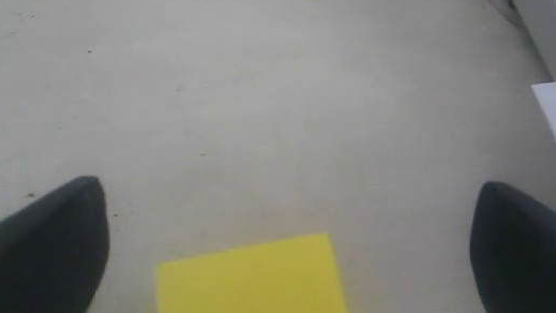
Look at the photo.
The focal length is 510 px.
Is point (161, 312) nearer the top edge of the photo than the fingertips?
No.
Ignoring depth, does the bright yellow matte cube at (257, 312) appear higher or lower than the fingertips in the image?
Lower.
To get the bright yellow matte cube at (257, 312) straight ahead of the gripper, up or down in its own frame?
Down.
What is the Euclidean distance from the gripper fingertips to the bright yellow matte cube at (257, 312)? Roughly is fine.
Roughly 6 centimetres.
